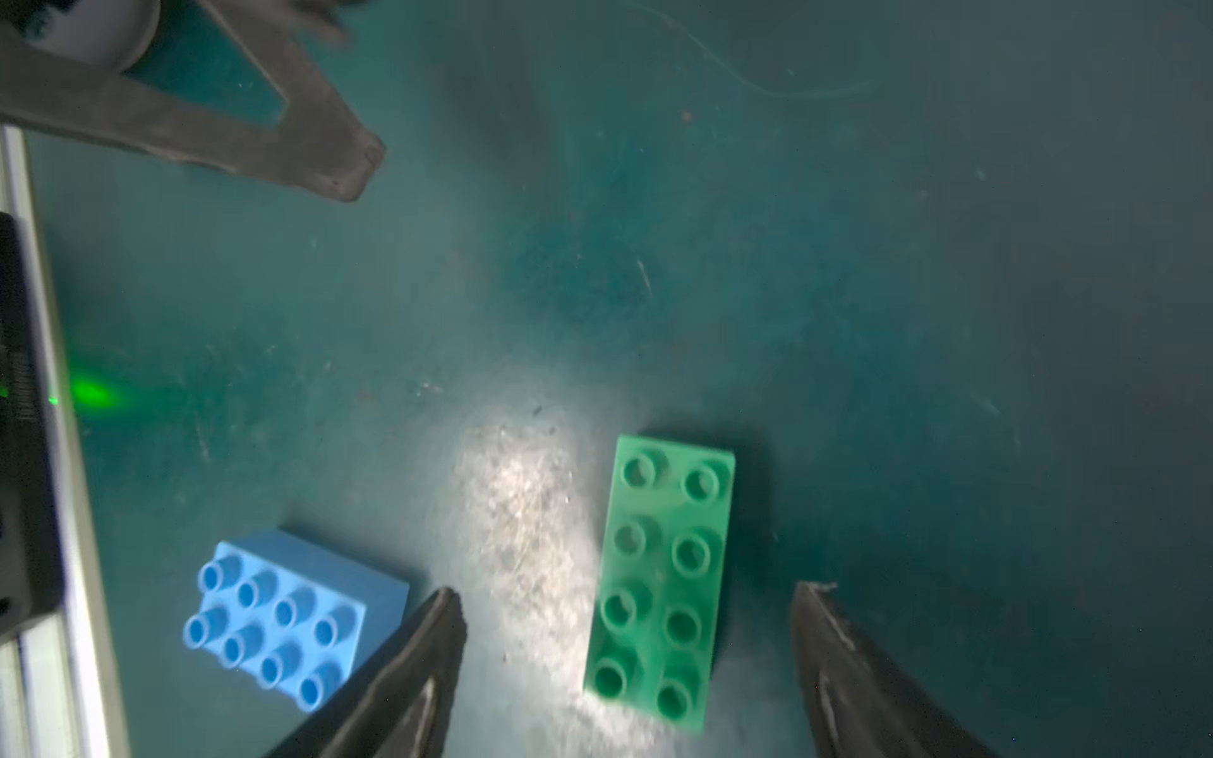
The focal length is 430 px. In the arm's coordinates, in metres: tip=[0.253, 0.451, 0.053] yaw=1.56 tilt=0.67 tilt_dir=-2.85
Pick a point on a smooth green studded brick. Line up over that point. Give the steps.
Smooth green studded brick: at (662, 591)
Where the gripper would land: (642, 597)
Error right in the picture: about 0.005 m
Error up in the picture: about 0.001 m
Picture right, in the arm's axes = (cos(yaw), sin(yaw)) = (cos(1.56), sin(1.56)) = (0.011, 1.000)
Picture up, in the arm's axes = (-sin(yaw), cos(yaw)) = (-1.000, 0.011)
Move = error right * picture right + error up * picture up = 0.005 * (0.011, 1.000) + 0.001 * (-1.000, 0.011) = (-0.001, 0.005) m
Goal = tip + move = (0.253, 0.451) + (-0.001, 0.005) = (0.252, 0.456) m
Distance to move = sqrt((-0.001)^2 + 0.005^2) = 0.005 m
Lined up already (within 0.02 m)? 0.005 < 0.02, so yes
